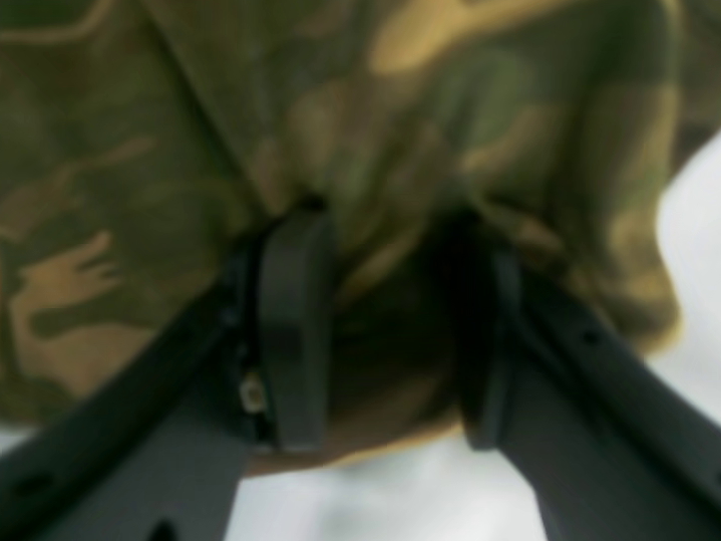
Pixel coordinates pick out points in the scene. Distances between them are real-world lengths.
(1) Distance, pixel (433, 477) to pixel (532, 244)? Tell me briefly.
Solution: Roughly 0.066 m in a straight line.
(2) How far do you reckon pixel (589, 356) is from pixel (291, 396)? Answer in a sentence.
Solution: That's roughly 0.047 m.
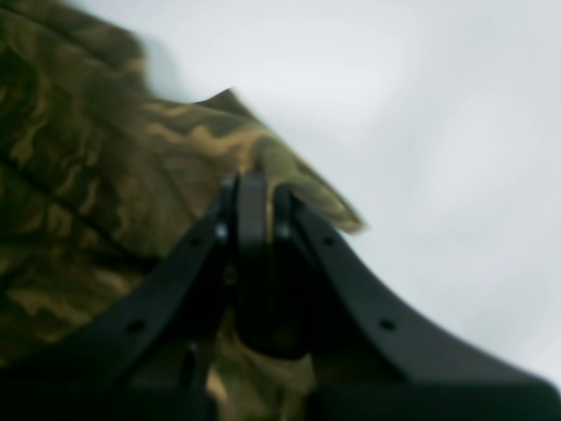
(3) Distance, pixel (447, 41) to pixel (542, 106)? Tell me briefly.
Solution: Roughly 0.095 m in a straight line.
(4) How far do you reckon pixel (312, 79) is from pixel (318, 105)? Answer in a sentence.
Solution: That's roughly 0.024 m.
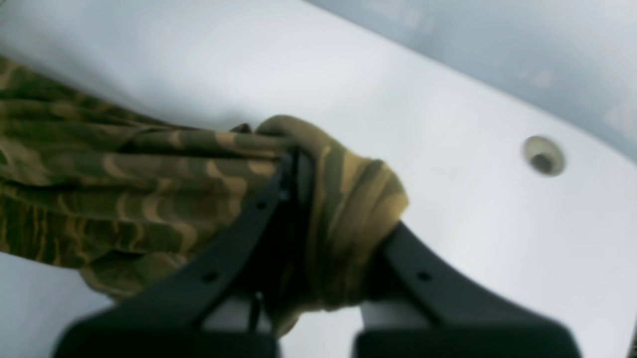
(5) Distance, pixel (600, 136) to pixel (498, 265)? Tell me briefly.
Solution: Roughly 0.323 m in a straight line.
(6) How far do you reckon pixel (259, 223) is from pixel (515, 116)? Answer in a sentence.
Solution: That's roughly 0.507 m.
